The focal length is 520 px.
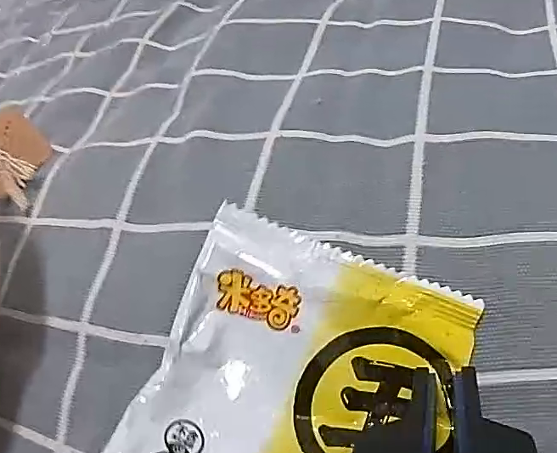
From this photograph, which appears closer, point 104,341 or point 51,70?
point 104,341

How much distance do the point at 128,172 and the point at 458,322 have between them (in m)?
0.13

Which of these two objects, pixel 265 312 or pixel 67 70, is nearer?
pixel 265 312

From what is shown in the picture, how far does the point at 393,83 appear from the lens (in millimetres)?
182

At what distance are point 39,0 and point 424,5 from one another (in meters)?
0.33

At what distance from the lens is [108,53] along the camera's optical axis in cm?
26.2

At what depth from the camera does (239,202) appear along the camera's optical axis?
0.544 ft

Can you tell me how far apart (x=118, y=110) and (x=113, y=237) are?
7.4cm

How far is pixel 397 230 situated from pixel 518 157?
0.04 meters

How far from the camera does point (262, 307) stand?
0.14m

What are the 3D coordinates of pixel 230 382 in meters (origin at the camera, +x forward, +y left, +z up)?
(0.127, 0.013, -0.038)

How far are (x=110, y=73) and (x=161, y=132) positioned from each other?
0.07 meters

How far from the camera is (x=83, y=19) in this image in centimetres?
30.7

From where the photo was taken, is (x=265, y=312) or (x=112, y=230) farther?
(x=112, y=230)

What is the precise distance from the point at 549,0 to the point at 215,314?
198mm

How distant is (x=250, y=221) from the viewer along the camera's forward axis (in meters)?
0.15

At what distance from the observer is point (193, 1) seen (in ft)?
0.91

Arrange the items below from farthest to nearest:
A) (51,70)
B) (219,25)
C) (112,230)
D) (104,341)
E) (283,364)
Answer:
(51,70), (219,25), (112,230), (104,341), (283,364)

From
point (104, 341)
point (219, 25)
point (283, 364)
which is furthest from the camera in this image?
point (219, 25)

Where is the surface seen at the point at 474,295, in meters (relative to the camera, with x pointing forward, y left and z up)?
(0.124, -0.049, -0.017)

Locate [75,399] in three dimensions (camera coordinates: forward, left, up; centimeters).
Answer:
(14.4, 6.4, -4.8)

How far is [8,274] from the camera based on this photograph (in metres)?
0.18

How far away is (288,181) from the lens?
0.17m
